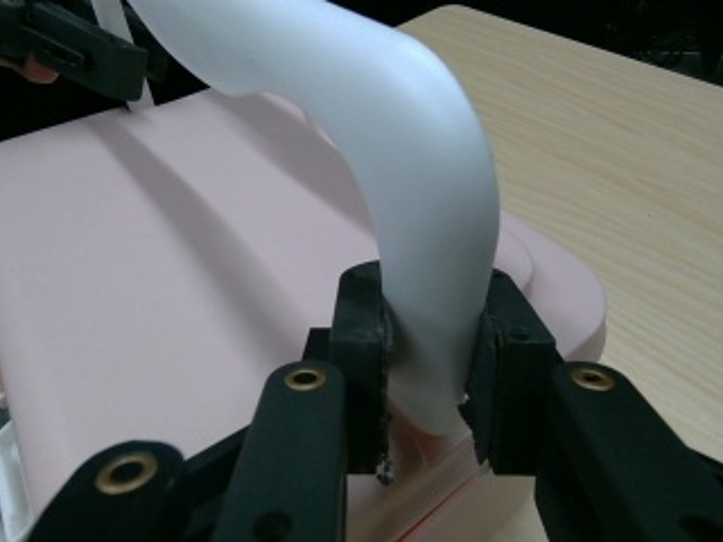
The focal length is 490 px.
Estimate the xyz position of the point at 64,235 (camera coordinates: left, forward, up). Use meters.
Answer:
(0.102, 0.172, 0.012)

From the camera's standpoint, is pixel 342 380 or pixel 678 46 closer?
pixel 342 380

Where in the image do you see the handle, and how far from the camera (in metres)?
[410, 145], 0.071 metres

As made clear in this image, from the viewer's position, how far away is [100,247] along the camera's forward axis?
167 mm

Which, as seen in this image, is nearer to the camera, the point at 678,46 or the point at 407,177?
the point at 407,177

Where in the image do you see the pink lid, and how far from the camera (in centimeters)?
(150, 247), 16.5 centimeters

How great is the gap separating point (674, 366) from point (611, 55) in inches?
14.93

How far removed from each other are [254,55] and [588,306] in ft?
0.38

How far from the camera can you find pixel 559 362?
2.87 inches

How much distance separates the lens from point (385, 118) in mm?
71

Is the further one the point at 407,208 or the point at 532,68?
the point at 532,68

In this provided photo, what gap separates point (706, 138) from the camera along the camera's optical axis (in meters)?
0.40

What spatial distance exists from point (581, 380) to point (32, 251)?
173mm

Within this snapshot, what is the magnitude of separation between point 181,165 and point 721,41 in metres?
1.72

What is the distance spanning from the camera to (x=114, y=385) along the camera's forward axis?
0.11 meters

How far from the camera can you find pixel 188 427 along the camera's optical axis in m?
0.10

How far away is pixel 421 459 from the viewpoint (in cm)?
9.6

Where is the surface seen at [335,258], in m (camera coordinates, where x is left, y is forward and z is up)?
(0.008, 0.151, 0.004)

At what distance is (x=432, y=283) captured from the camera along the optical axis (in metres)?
0.08
